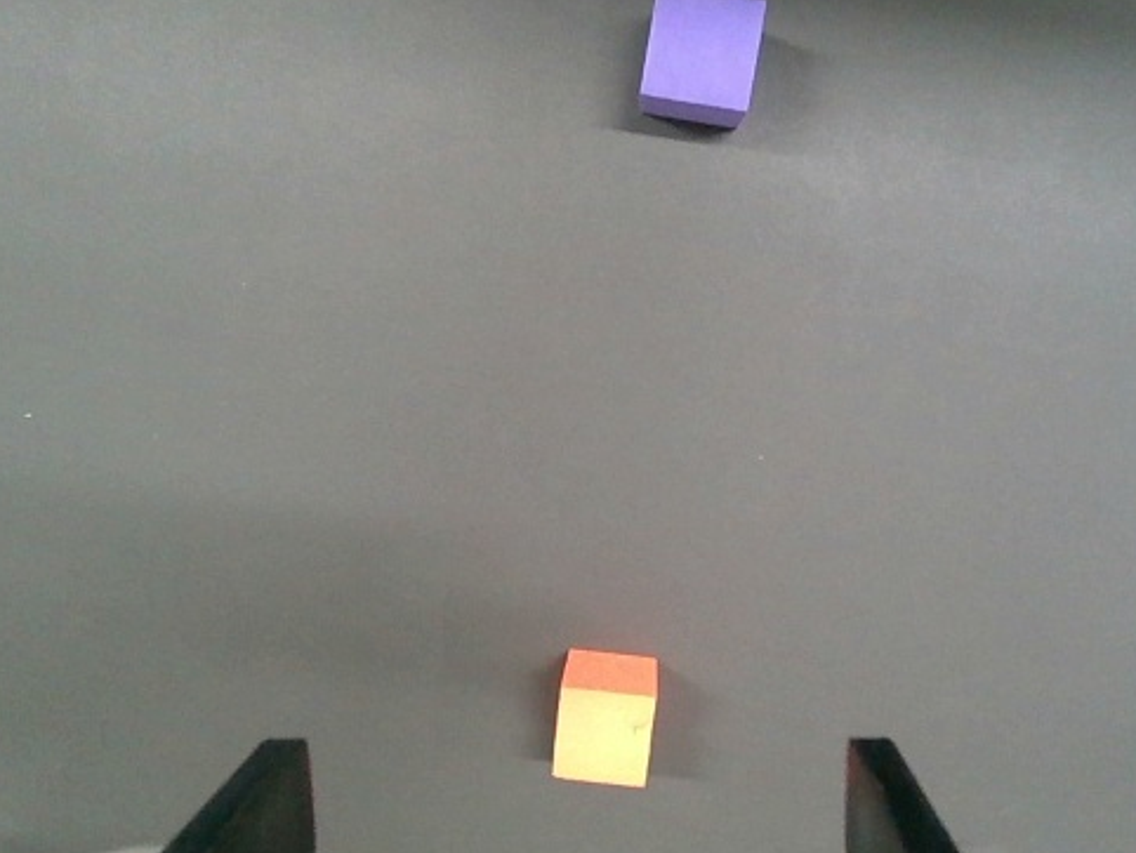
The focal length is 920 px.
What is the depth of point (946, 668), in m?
0.63
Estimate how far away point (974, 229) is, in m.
0.57
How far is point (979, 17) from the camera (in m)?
0.55
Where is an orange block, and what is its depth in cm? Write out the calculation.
Location: (606, 698)
Edge pixels: (598, 781), (613, 654)
Size in the image = sqrt((613 - 598)^2 + (781 - 654)^2) = 128 px
Actual size: about 8.1 cm
Distance from the camera = focal length * actual size / size in the image = 920 * 8.1 / 128 = 58.2 cm
